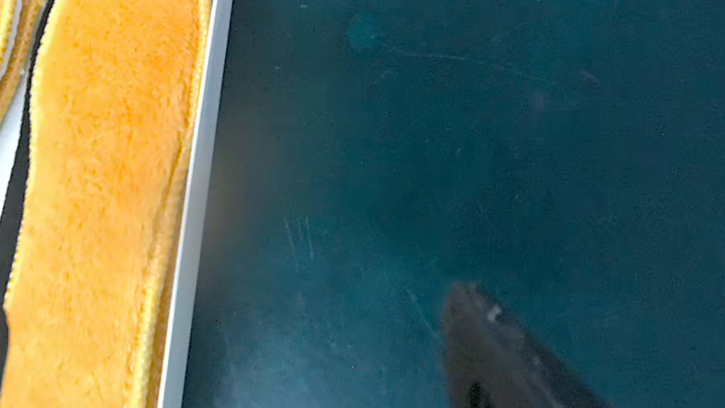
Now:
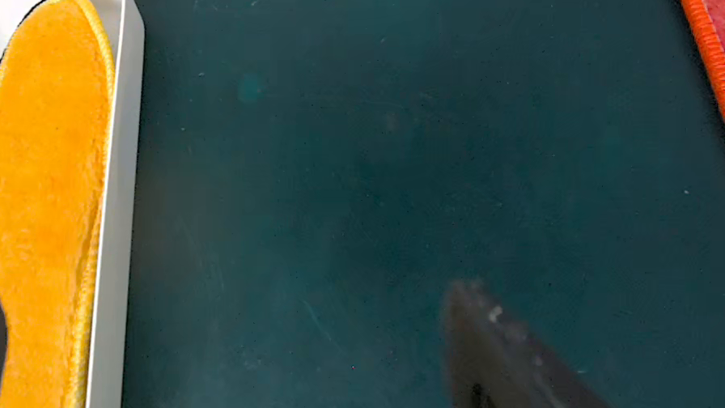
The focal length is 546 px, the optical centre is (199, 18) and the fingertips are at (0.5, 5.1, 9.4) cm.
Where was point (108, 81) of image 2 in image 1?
[202, 4]
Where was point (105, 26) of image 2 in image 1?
out of view
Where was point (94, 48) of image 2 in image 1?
out of view
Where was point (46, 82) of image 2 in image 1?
out of view
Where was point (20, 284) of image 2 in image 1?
[86, 220]
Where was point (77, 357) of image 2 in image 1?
[147, 314]
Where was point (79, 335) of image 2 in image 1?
[151, 290]
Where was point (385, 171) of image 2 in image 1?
[526, 158]
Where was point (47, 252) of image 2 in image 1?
[119, 190]
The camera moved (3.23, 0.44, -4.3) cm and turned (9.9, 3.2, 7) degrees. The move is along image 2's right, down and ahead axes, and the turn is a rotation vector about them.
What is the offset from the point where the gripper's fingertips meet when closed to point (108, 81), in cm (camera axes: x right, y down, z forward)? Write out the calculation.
Same point in image 1: (202, 4)
Lens distortion: small
Without the rotation = (202, 4) rotated by (-9.9, -3.2, -7) degrees = (175, 100)
Disparity in x = 175 − 108 = 67 px
Pixels from centre = 175 − 199 = -24 px
Depth = (focal length × move right − pixels from centre × move ahead) ÷ disparity = (546 × 3.23 − (-24) × (-4.3)) ÷ 67 = (1763.58 − 103.2) ÷ 67 = 1660.38 ÷ 67 = 24.8 cm
Right of the camera ≈ -4.1 cm
Down from the camera ≈ 2.6 cm
Offset = (right, down, depth) − fingertips = (-4.1, 2.6, 24.8) − (0.5, 5.1, 9.4) = (-4.6, -2.5, 15.4) cm
Would the fingertips close on that exact spot? no
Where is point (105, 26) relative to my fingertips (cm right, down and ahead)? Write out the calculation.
Same point in image 1: out of view, so can't triangulate
Depth ≈ 27.8 cm
Right of the camera = (x − centre x) × depth ÷ focal length = (105 − 199) × 27.8 ÷ 546 = -4.8 cm
Down from the camera = (y − centre y) × depth ÷ focal length = (26 − 18) × 27.8 ÷ 546 = 0.4 cm
Offset = (right, down, depth) − fingertips = (-4.8, 0.4, 27.8) − (0.5, 5.1, 9.4) = (-5.3, -4.7, 18.4) cm
Would the fingertips close on that exact spot? no
